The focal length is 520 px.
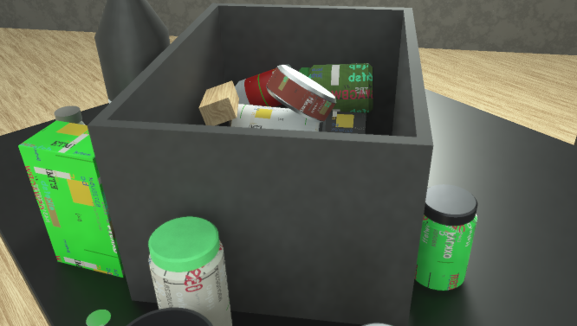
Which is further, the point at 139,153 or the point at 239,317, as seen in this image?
the point at 239,317

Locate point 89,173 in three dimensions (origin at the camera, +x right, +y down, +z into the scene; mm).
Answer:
(-204, 11, 536)

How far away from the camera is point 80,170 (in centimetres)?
53.9

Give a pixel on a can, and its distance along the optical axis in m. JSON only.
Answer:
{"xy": [301, 93], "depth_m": 0.600}

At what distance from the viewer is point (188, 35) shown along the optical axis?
0.67m

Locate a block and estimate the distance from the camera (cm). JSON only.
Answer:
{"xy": [219, 104], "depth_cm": 62.0}

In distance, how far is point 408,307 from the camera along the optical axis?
0.52 metres

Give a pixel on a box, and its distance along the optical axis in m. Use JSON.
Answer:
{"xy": [72, 197], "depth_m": 0.565}

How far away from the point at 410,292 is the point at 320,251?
9.8 centimetres

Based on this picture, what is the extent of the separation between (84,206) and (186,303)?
18.6cm

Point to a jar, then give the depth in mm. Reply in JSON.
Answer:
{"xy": [191, 271], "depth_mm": 447}

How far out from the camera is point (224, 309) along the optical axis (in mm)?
494

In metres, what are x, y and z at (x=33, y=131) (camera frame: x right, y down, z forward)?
(-0.450, -0.055, 0.923)

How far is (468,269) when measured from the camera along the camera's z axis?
61.0cm

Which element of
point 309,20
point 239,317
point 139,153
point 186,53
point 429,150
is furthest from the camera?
point 309,20

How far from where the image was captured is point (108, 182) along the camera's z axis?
0.50m

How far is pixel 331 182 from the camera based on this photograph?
456 millimetres

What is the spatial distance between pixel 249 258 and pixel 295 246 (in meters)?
0.05

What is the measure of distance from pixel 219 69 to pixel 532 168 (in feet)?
1.65

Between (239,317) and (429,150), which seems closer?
(429,150)

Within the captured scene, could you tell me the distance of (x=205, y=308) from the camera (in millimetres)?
470
